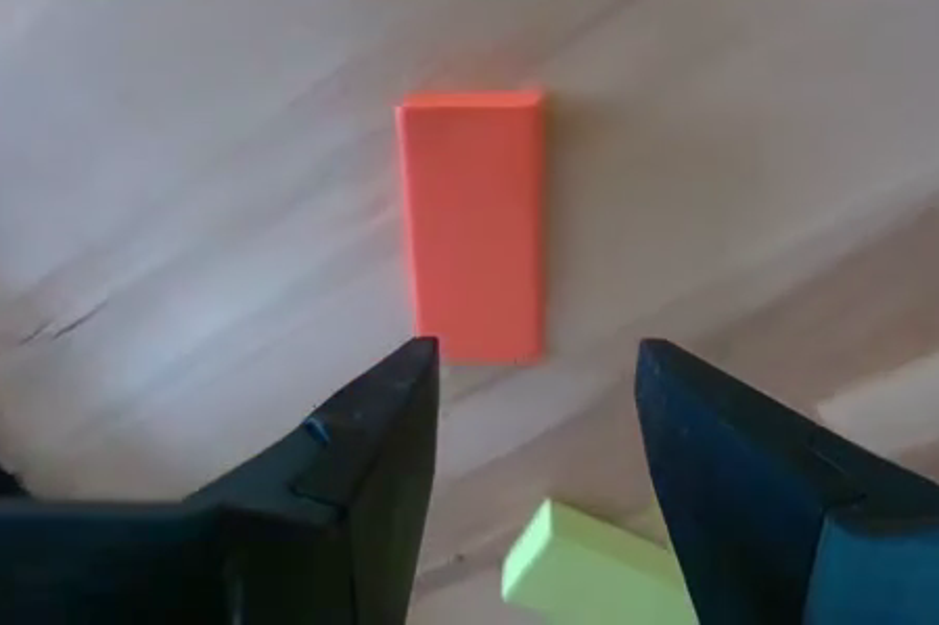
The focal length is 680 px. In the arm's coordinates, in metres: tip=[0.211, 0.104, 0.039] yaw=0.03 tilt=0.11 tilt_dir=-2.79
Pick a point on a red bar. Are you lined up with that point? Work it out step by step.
Red bar: at (473, 222)
Going straight down, the gripper lands at: (555, 248)
Error right in the image ≈ -0.018 m
Error up in the image ≈ 0.010 m
Image right, in the arm's axes = (cos(yaw), sin(yaw)) = (cos(0.03), sin(0.03)) = (1.000, 0.030)
Image up, in the arm's axes = (-sin(yaw), cos(yaw)) = (-0.030, 1.000)
Move = error right * image right + error up * image up = -0.018 * (1.000, 0.030) + 0.010 * (-0.030, 1.000) = (-0.018, 0.009) m
New position = tip + move = (0.211, 0.104) + (-0.018, 0.009) = (0.193, 0.113) m
Length of the move = sqrt((-0.018)^2 + 0.009^2) = 0.02012 m
Lined up (within 0.02 m)? 0.02012 >= 0.02, so no
